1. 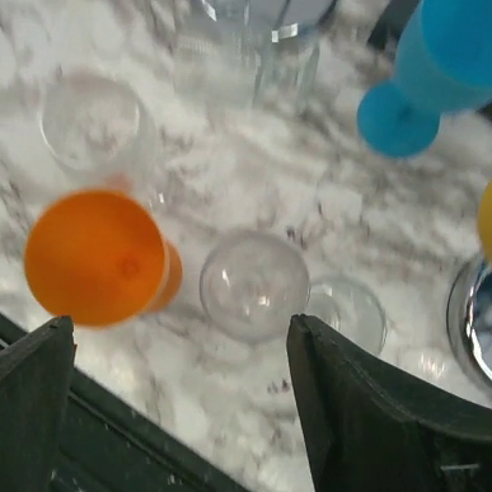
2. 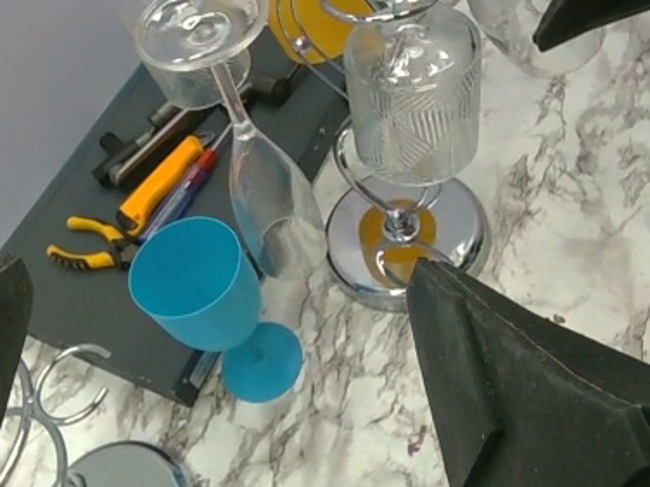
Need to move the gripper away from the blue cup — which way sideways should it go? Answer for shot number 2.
right
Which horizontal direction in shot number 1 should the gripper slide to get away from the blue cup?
left
